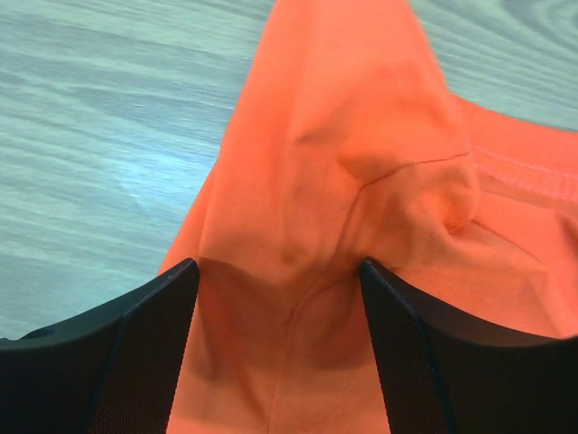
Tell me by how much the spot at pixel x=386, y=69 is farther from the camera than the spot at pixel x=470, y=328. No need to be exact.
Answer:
by 3 inches
